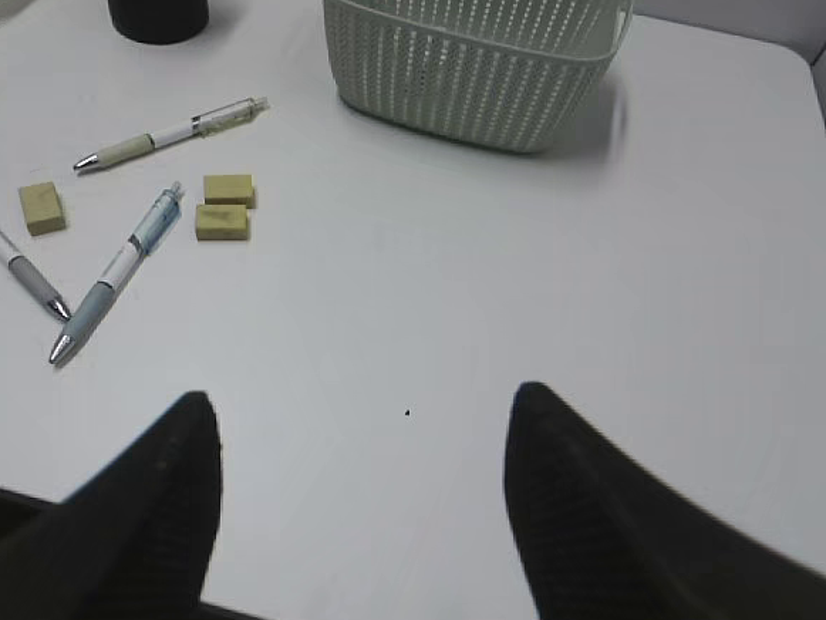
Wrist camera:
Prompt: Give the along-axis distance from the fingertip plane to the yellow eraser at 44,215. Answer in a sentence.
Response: To be level with the yellow eraser at 44,215, the gripper must still advance 310 millimetres.

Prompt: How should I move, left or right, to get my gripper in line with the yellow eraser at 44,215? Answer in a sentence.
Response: For alignment with the yellow eraser at 44,215, the direction of travel is left.

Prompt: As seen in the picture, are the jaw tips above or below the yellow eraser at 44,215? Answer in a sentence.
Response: The jaw tips appear below the yellow eraser at 44,215 in the picture.

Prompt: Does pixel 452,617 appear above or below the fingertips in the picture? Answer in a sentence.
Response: In the picture, pixel 452,617 is below the fingertips.

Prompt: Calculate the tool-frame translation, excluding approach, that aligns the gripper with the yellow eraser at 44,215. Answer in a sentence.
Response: To line the gripper up with the yellow eraser at 44,215 in its own frame, it should move 188 millimetres to the left and 57 millimetres down.

